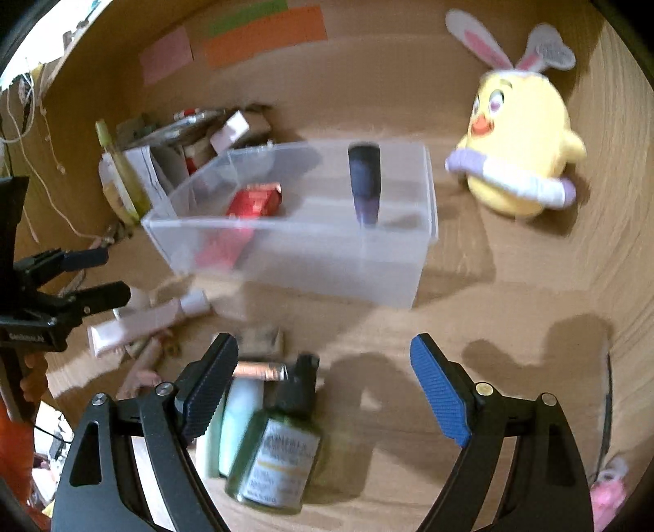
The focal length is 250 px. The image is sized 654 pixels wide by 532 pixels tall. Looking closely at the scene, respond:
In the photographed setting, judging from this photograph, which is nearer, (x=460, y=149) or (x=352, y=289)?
(x=352, y=289)

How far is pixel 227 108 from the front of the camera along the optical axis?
1.164ft

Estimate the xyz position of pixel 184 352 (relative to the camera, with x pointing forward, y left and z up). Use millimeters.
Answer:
(184, 117, -68)

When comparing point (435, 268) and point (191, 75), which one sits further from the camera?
point (191, 75)

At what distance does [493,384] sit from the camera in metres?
0.127

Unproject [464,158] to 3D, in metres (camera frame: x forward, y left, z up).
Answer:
(0.207, -0.143, 0.114)

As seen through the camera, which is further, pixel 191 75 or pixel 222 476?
pixel 191 75

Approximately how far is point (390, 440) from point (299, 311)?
0.391 feet

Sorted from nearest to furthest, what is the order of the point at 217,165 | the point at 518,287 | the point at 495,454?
the point at 495,454 → the point at 518,287 → the point at 217,165

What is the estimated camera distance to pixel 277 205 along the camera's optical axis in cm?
30.1

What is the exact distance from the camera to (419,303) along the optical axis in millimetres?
185

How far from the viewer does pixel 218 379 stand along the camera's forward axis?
0.086m

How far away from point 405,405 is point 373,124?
0.361 m

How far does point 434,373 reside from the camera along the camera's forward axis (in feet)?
0.275

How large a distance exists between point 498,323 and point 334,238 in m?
0.142

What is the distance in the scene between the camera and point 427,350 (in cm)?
9.4

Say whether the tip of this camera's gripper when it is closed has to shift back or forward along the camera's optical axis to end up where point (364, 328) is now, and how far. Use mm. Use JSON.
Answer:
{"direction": "forward", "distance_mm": 50}

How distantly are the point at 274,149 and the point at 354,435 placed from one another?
299mm

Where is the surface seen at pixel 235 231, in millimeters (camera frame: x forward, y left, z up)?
(174, 62, 29)

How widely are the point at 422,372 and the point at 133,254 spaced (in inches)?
16.06

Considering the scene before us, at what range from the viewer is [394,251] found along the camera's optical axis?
144 mm

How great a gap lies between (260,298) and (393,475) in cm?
17.1

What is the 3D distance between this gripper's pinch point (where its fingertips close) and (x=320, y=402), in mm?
49

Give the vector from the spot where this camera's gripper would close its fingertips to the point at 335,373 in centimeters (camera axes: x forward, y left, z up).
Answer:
(2.9, -0.8, -3.1)

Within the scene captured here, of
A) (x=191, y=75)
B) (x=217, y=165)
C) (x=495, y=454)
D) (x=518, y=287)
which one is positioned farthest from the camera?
(x=191, y=75)

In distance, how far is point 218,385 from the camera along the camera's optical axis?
8.5 cm

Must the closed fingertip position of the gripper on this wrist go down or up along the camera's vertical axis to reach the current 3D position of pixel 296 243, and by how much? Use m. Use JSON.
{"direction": "up", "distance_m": 0.055}
